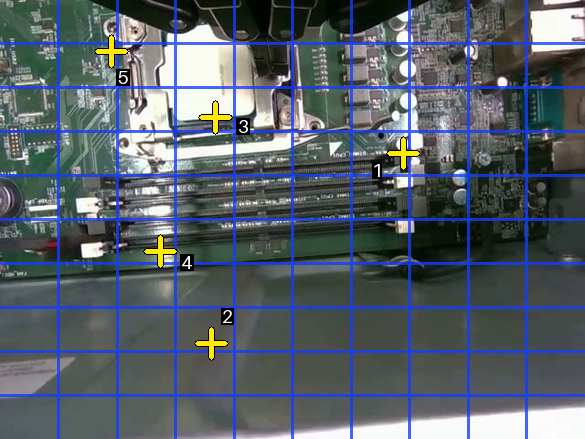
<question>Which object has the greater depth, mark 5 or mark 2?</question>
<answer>mark 5</answer>
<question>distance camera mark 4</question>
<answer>about 17.9 cm</answer>
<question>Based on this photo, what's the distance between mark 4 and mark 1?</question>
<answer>about 12.4 cm</answer>
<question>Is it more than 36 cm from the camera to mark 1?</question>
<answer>nope</answer>
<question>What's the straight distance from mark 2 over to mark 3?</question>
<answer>about 11.2 cm</answer>
